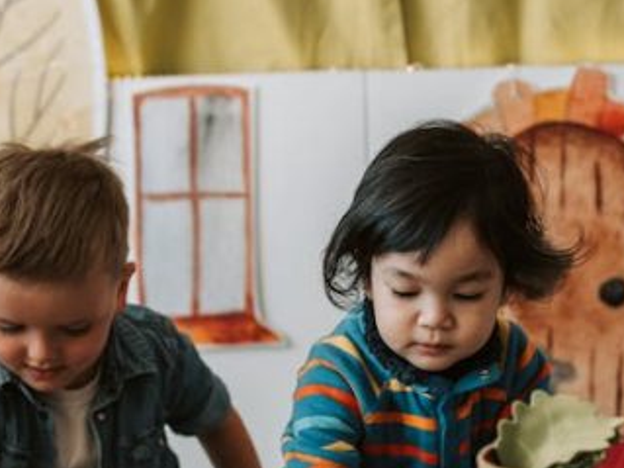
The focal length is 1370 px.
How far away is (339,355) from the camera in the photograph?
4.12 ft

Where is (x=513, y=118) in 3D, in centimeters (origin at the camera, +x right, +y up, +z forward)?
(32, 19, 219)

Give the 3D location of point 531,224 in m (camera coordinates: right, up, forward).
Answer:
(0.20, 0.01, 1.27)

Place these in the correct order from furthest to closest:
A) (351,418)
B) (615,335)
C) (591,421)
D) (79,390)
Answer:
(615,335) → (79,390) → (351,418) → (591,421)

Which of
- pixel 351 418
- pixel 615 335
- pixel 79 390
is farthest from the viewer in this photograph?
pixel 615 335

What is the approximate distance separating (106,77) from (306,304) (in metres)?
0.51

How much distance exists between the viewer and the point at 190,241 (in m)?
2.29

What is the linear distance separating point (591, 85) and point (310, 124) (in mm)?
461

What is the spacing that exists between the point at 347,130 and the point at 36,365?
96 cm

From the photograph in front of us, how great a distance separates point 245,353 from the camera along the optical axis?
2.27 metres

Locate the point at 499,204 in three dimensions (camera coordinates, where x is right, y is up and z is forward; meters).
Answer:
(0.17, 0.03, 1.21)

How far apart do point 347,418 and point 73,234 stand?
348mm

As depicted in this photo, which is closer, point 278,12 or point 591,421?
point 591,421

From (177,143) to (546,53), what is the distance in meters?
0.63

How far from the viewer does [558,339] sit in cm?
218

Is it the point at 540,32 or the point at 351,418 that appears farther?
the point at 540,32

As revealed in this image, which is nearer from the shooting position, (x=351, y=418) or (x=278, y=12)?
(x=351, y=418)

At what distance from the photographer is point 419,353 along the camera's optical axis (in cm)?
122

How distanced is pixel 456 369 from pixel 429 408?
5cm

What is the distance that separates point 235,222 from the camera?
2280mm

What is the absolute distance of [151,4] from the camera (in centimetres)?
234

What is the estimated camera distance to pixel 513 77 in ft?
7.17

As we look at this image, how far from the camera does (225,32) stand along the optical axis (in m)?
2.33
